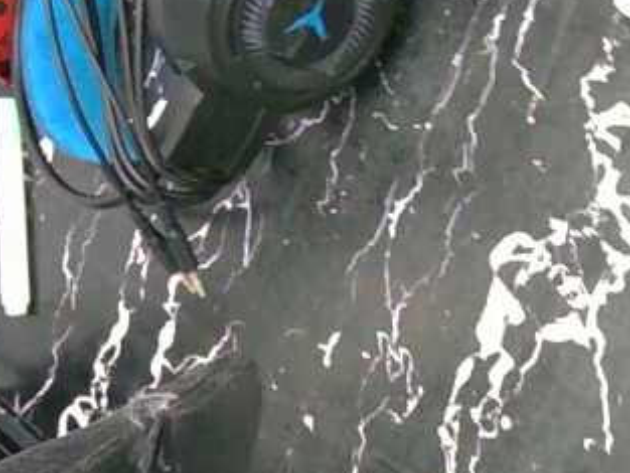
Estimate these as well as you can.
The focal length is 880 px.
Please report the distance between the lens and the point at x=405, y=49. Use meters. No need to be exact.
It's about 0.38 m away.
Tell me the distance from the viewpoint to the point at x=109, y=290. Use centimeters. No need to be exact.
Depth: 49 cm.
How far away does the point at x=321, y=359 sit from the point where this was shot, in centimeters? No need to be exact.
Close to 40 cm.
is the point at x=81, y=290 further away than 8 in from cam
yes
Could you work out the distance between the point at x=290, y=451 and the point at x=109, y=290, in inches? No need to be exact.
roughly 6 in
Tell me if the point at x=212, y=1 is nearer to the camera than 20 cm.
no
